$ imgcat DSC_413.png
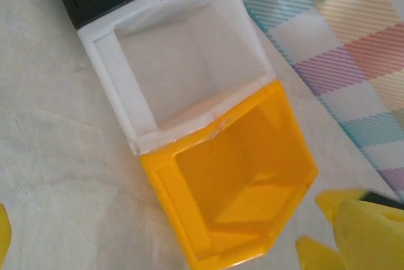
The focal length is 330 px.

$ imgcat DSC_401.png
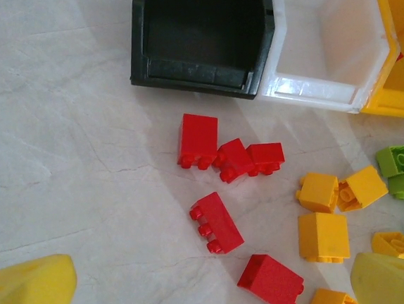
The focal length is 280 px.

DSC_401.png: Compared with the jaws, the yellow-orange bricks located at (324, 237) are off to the right.
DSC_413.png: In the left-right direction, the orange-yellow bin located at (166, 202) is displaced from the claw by 0.1 inches left.
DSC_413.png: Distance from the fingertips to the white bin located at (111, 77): 7.8 inches.
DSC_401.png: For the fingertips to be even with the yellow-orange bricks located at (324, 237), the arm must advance 4.8 inches.
